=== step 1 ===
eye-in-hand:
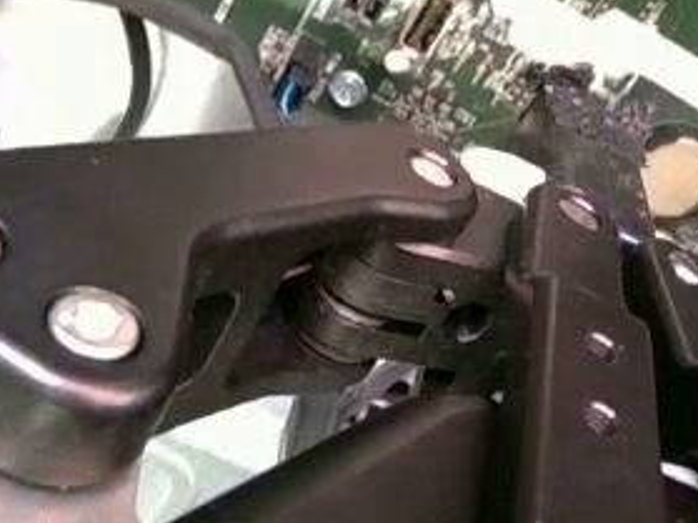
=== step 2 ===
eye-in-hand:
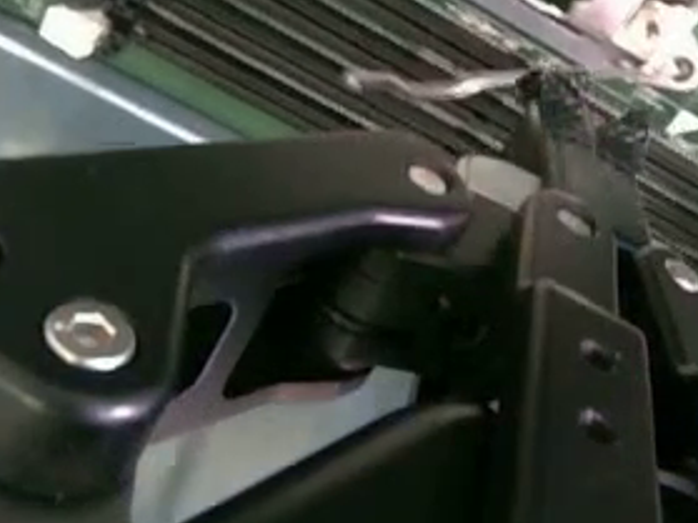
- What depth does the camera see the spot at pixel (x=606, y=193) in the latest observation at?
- 0.135 metres
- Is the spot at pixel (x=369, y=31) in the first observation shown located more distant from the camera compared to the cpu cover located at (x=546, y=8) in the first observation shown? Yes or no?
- yes
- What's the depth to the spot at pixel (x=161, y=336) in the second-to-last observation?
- 0.076 metres
